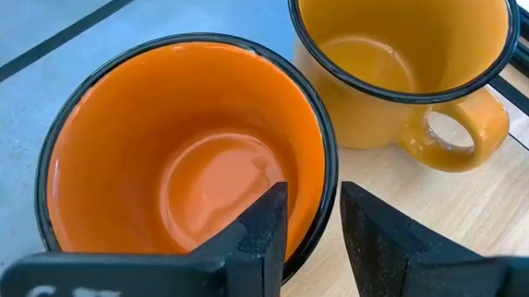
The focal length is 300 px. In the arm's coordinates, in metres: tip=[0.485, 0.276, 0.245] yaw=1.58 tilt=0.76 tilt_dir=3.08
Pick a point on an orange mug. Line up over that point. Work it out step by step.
Orange mug: pixel (191, 166)
Where the gripper would land: (312, 192)
Gap right in the image ~ -0.057 m
Gap up in the image ~ 0.025 m
Image right, in the arm's axes = (cos(yaw), sin(yaw)) = (cos(1.58), sin(1.58)) = (-0.009, 1.000)
Image up, in the arm's axes = (-sin(yaw), cos(yaw)) = (-1.000, -0.009)
Move = gap right * image right + gap up * image up = -0.057 * (-0.009, 1.000) + 0.025 * (-1.000, -0.009) = (-0.024, -0.057) m
New position = tip + move = (0.485, 0.276) + (-0.024, -0.057) = (0.461, 0.219) m
Length of the move = sqrt((-0.024)**2 + (-0.057)**2) = 0.062 m
Lined up before the move (within 0.02 m)? 0.062 >= 0.02, so no
